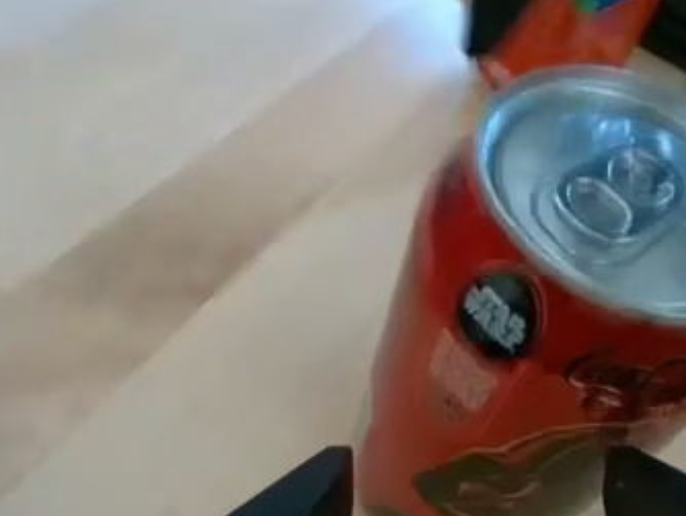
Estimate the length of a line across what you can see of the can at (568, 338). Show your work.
Actual span ≈ 5.5 cm
Edge pixels: (417, 223), (683, 426)
Span in pixels = √((683 - 417)² + (426 - 223)²) = 335 px
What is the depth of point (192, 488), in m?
0.188
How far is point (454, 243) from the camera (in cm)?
10.6
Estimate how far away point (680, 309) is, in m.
0.093
